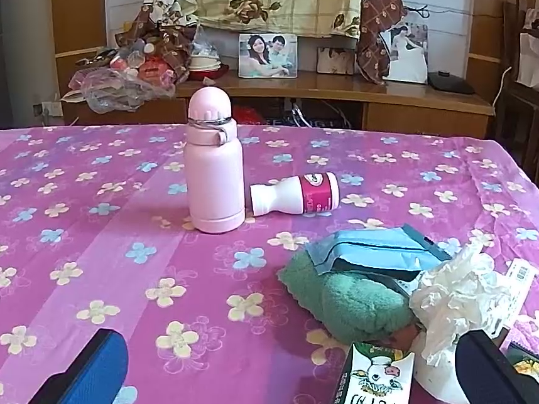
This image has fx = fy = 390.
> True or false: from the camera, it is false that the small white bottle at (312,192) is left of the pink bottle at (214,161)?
True
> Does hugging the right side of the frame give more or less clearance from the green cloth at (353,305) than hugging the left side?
Less
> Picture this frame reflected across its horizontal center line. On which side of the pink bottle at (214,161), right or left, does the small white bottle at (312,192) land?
Right
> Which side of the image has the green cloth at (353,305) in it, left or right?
Right
